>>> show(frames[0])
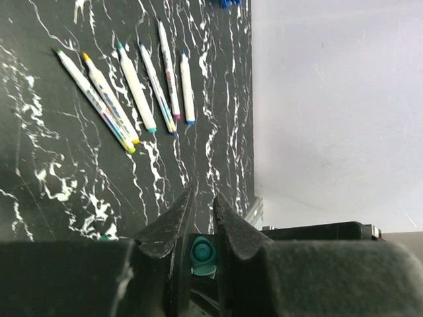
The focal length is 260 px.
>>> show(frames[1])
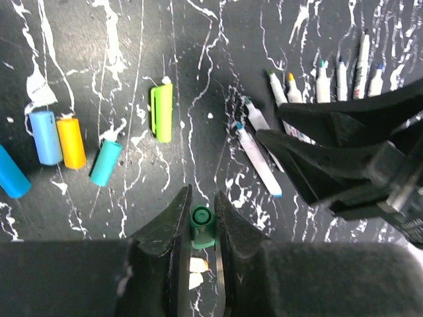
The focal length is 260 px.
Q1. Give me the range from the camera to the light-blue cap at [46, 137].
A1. about 15.0cm

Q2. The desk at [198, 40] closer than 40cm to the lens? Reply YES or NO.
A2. YES

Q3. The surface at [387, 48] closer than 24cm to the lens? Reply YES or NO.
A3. NO

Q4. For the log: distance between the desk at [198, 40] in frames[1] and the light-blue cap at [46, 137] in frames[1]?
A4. about 12.3cm

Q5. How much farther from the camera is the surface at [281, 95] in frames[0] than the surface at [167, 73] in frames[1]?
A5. 48.0cm

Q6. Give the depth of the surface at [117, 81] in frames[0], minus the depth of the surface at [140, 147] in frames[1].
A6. 9.7cm

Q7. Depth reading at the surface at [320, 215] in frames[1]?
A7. about 38.1cm

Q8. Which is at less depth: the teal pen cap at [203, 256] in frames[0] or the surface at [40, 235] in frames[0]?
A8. the teal pen cap at [203, 256] in frames[0]

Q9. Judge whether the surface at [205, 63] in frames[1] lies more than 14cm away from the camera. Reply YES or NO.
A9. YES

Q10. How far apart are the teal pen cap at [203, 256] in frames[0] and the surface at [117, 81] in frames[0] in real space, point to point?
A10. about 24.2cm

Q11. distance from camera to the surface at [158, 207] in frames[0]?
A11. about 38.1cm

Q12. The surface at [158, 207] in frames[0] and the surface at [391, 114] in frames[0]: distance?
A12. about 55.3cm

